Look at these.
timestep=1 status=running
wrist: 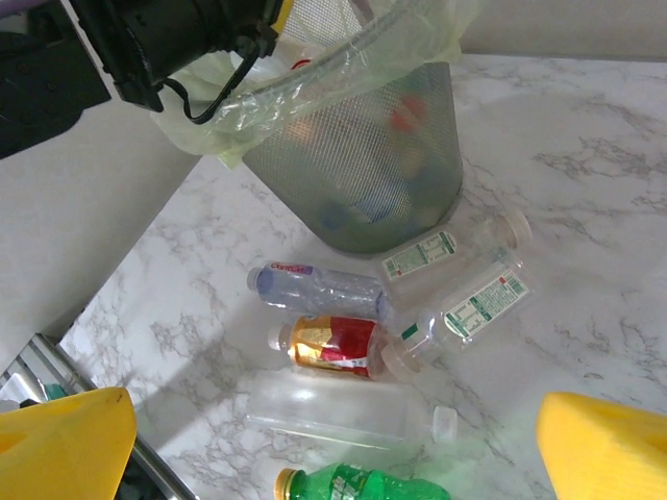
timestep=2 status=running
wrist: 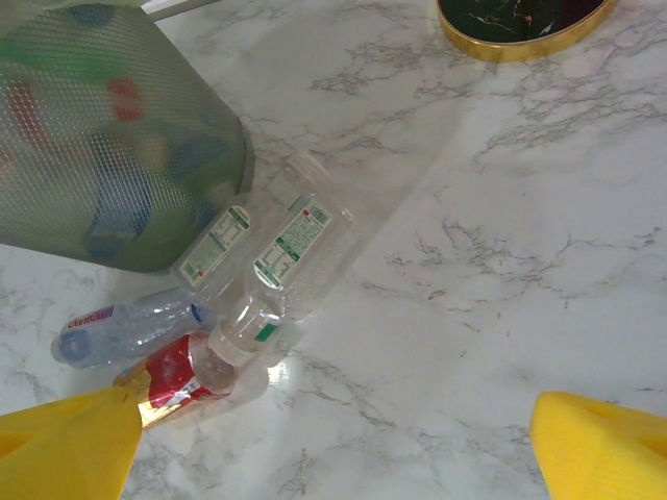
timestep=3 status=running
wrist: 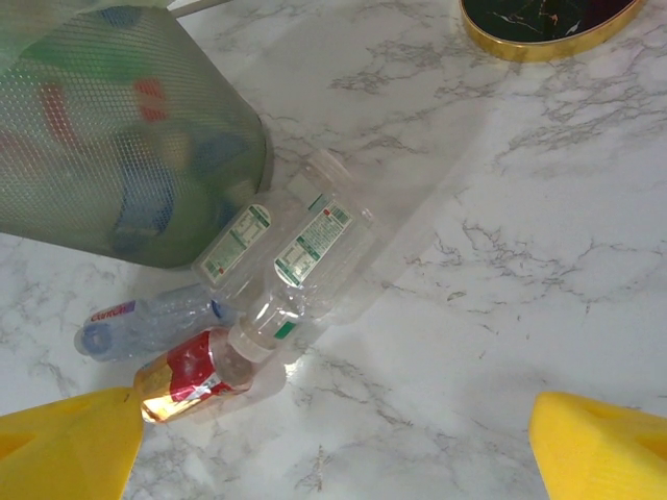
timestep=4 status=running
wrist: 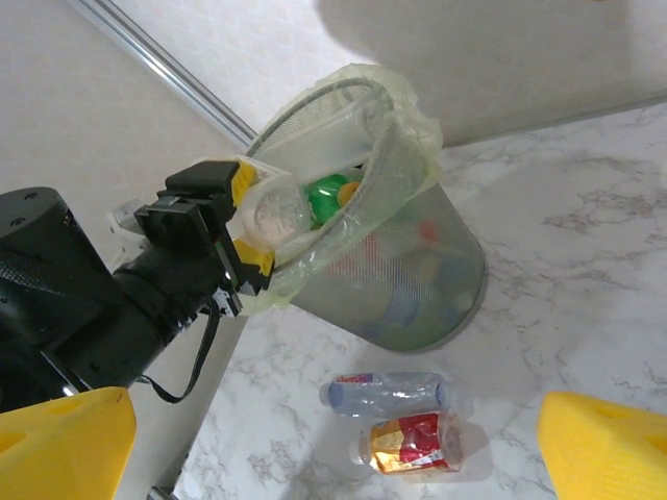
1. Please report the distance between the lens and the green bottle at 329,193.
Roughly 45.8 cm.
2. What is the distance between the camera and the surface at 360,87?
Roughly 45.1 cm.
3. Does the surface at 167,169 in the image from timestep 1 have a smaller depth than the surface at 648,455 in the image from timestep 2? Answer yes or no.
No.
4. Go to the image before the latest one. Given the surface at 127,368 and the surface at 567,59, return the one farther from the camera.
The surface at 127,368.
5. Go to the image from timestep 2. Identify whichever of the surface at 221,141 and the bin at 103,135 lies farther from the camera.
The surface at 221,141.
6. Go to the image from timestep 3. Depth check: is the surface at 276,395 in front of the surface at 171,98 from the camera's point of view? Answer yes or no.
No.
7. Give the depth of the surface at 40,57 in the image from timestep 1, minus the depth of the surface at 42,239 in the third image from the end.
-10.4 cm.
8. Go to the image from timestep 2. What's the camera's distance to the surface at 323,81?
Roughly 43.5 cm.
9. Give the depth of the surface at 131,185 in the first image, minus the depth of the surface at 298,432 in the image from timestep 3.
40.8 cm.
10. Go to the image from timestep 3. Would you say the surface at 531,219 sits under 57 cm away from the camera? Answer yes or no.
Yes.
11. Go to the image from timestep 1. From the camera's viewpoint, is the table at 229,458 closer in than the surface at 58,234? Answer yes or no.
Yes.
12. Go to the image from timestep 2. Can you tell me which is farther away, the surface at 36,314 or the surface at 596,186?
The surface at 36,314.
